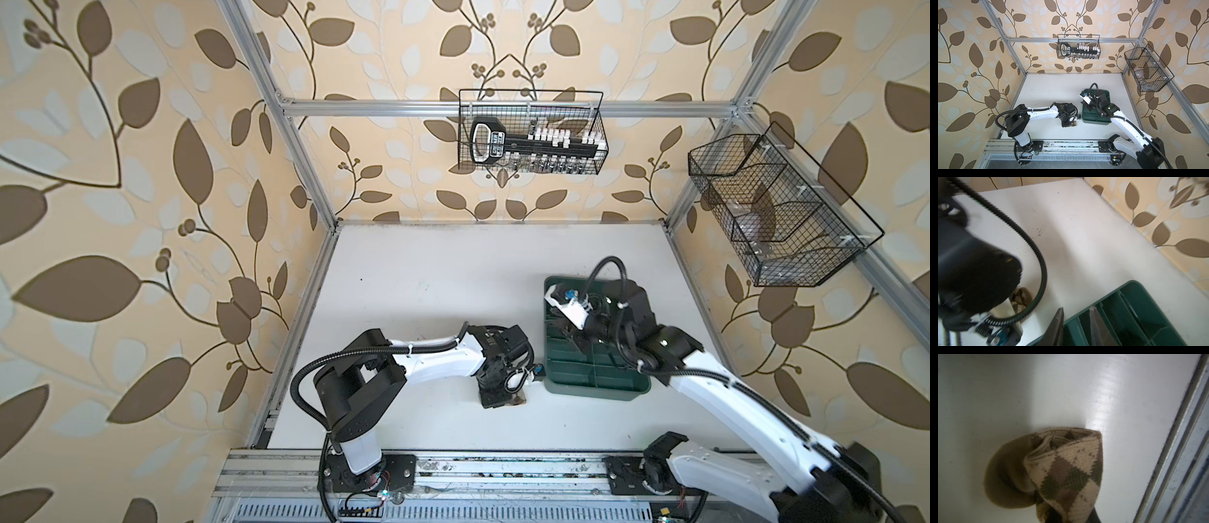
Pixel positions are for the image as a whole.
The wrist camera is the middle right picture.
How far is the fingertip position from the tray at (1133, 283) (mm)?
It's 220 millimetres.

